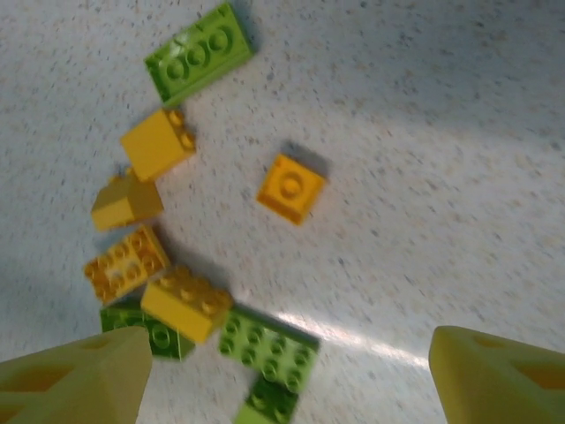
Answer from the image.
Taking depth into account, the green plate seen at [269, 344] and the lone orange square seen at [290, 187] are 10 centimeters apart.
Of the green plate seen at [269, 344] and the point at [516, 399], the more distant from the viewpoint is the green plate seen at [269, 344].
The camera is separated from the lone orange square seen at [290, 187] by 20 centimeters.
The point at [115, 246] and the point at [523, 90] differ in depth, and the closer of them is the point at [523, 90].
The additional distance from the camera to the point at [196, 356], beyond the point at [313, 263], is 4 centimeters.
